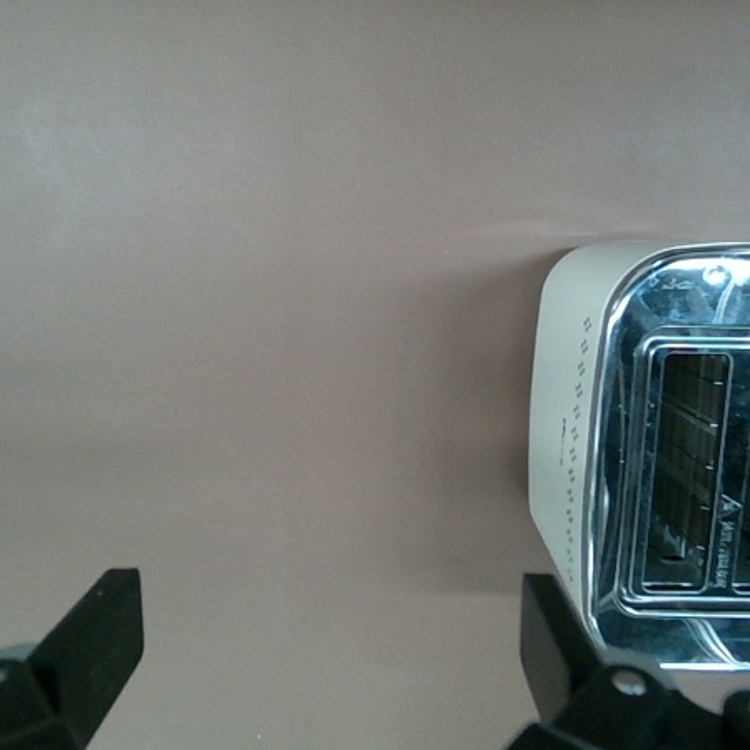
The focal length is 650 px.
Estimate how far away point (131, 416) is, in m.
0.54
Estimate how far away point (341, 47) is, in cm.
48.6
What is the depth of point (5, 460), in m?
0.54
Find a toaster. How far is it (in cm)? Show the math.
Location: (707, 375)
Edges: (682, 667), (717, 244)
Size in pixels = √((717 - 682)² + (667 - 244)²) = 424 px
True size ≈ 24.0 cm
Distance from the camera = focal length · true size / size in pixels = 650 · 24.0 / 424 = 36.8 cm
